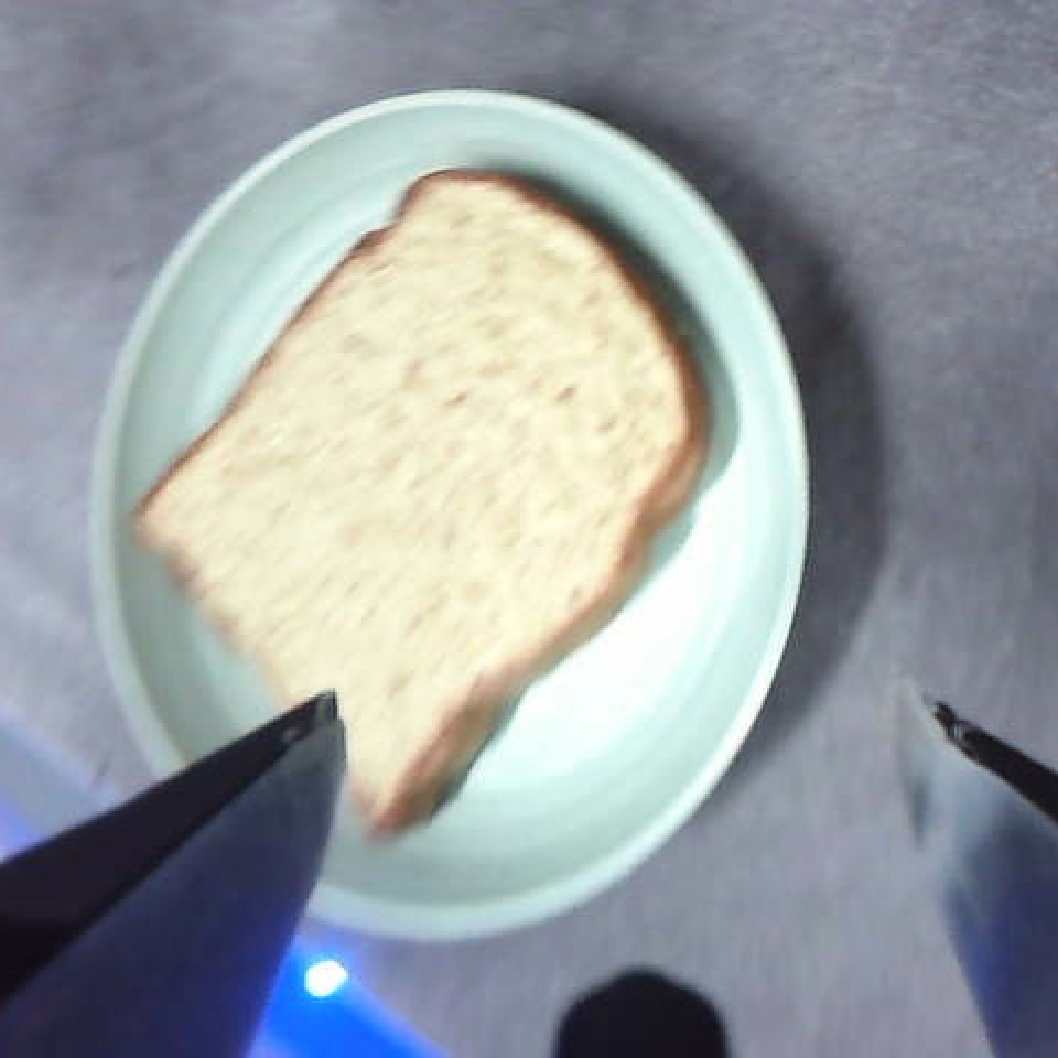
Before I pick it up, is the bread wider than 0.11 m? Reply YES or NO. YES
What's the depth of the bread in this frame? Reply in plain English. The estimated depth of the bread from the camera is 0.243 m.
